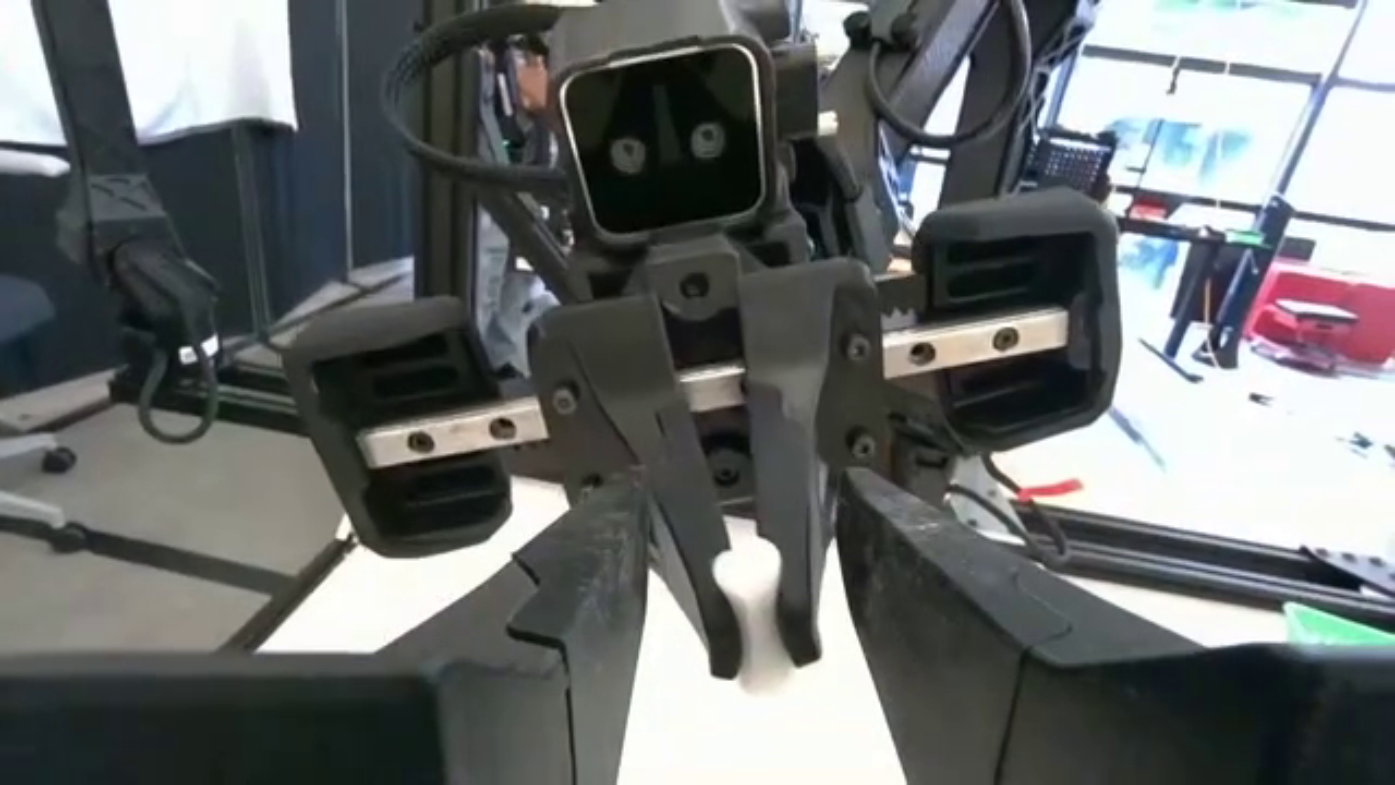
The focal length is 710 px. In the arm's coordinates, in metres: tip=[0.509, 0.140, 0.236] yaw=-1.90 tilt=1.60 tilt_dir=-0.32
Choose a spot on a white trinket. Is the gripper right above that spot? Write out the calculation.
White trinket: at (748, 589)
Going straight down, the gripper lands at: (753, 551)
Gap right in the image: about -0.001 m
Gap up in the image: about -0.007 m
Image right, in the arm's axes = (cos(yaw), sin(yaw)) = (cos(-1.90), sin(-1.90)) = (-0.323, -0.946)
Image up, in the arm's axes = (-sin(yaw), cos(yaw)) = (0.946, -0.323)
Move = gap right * image right + gap up * image up = -0.001 * (-0.323, -0.946) + (-0.007) * (0.946, -0.323) = (-0.006, 0.003) m
Target = tip + move = (0.509, 0.140) + (-0.006, 0.003) = (0.503, 0.143) m
Length of the move = sqrt((-0.006)^2 + 0.003^2) = 0.007 m
Lined up (within 0.02 m)? 0.007 < 0.02, so yes
